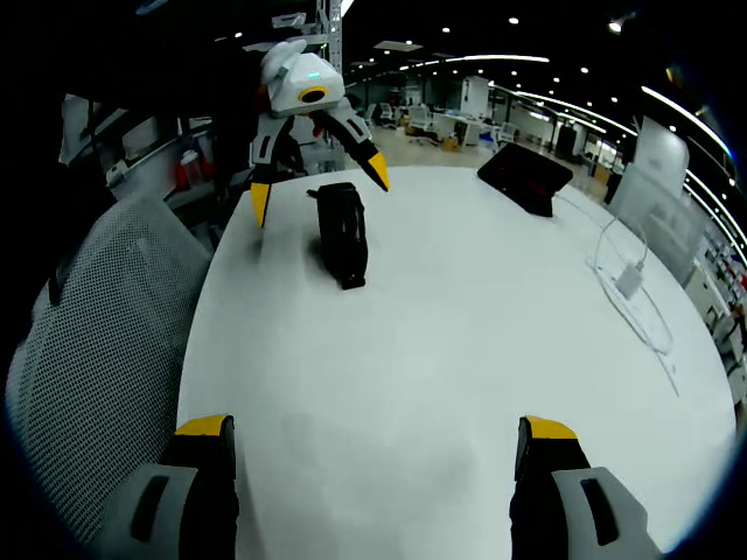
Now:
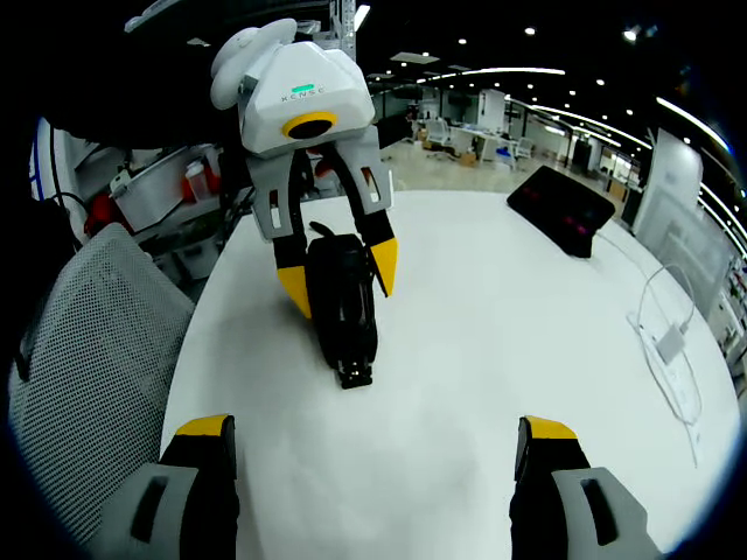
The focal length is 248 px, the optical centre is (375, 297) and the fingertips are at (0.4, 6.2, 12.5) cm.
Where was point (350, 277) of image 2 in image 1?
[350, 205]
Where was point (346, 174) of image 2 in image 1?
[336, 125]
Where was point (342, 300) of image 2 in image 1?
[344, 219]
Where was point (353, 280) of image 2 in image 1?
[351, 207]
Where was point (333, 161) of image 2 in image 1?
[324, 122]
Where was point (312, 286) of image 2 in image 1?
[322, 213]
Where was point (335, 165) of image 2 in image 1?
[326, 124]
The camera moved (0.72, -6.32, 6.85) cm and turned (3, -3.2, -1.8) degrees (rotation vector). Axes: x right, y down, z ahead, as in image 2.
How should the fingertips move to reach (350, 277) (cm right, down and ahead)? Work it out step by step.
Same point in image 1: (350, 205)
Lens distortion: too large to triangulate
Estimated depth ~ 15.8 cm
Right of the camera = (x - centre x) * depth / focal length = (350 - 375) * 15.8 / 248 = -1.6 cm
Down from the camera = (y - centre y) * depth / focal length = (277 - 297) * 15.8 / 248 = -1.3 cm
Offset = (right, down, depth) - fingertips = (-1.6, -1.3, 15.8) - (0.4, 6.2, 12.5) = (-2.0, -7.5, 3.3) cm
Would closing now pinch that exact spot? no
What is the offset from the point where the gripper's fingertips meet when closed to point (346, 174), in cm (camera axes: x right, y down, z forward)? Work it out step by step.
Same point in image 1: (336, 125)
Lens distortion: too large to triangulate
Estimated depth ~ 15.8 cm
Right of the camera ~ -2.0 cm
Down from the camera ~ -8.6 cm
Offset = (right, down, depth) - fingertips = (-2.0, -8.6, 15.8) - (0.4, 6.2, 12.5) = (-2.4, -14.8, 3.3) cm
Would closing now pinch that exact spot? no
